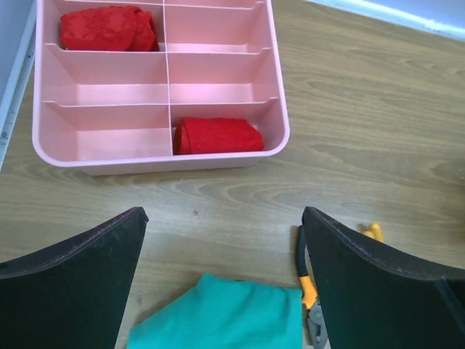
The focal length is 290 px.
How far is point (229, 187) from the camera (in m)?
0.353
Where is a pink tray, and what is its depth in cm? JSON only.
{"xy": [110, 108], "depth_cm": 28.6}
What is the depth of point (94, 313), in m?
0.097
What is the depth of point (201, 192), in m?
0.346
